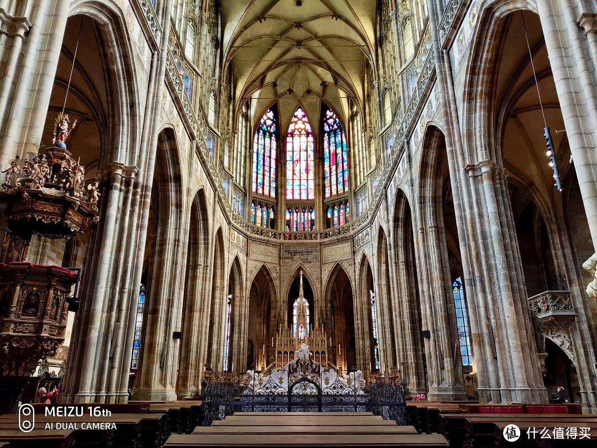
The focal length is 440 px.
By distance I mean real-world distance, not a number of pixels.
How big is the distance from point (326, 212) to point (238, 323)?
33.9ft

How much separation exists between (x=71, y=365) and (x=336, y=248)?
2127cm

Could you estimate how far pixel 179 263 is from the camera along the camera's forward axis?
51.9ft

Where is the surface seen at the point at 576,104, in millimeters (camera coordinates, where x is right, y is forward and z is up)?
(4253, 6719, 1824)

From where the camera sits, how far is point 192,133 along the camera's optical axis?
17344 millimetres

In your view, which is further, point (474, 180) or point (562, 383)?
point (562, 383)

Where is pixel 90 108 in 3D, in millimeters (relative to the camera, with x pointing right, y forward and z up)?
(-6479, 13695, 3597)

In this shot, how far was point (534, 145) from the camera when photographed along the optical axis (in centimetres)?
1677

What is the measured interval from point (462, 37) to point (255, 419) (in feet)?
36.7

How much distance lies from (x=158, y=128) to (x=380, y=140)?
13.9 m

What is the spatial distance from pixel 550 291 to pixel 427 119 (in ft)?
22.6

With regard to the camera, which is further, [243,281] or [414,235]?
[243,281]

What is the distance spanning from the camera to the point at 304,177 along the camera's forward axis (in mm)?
32719

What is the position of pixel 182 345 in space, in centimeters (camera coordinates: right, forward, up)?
(-510, 1922, -531)

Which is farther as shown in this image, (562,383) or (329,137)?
(329,137)

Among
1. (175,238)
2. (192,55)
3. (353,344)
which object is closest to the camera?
(175,238)

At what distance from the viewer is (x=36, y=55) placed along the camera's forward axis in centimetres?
666

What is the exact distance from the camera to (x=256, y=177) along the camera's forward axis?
3145cm

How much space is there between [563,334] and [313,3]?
21655 millimetres

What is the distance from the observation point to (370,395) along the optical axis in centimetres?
1260

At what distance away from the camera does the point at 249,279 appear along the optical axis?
27844 mm

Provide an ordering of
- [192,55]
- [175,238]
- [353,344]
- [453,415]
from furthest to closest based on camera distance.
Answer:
[353,344], [192,55], [175,238], [453,415]

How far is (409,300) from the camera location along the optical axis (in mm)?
19062
